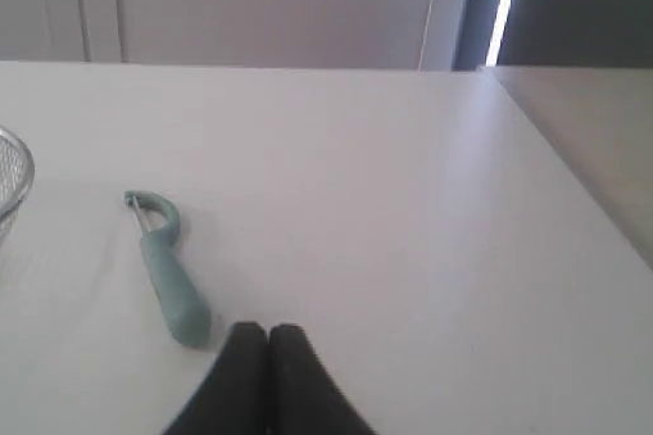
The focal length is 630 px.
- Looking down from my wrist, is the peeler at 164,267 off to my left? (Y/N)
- Y.
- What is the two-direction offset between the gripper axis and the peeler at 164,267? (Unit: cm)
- 5.7 cm to the left, 9.9 cm down.
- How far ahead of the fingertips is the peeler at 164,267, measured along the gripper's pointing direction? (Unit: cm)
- Roughly 24.7 cm.
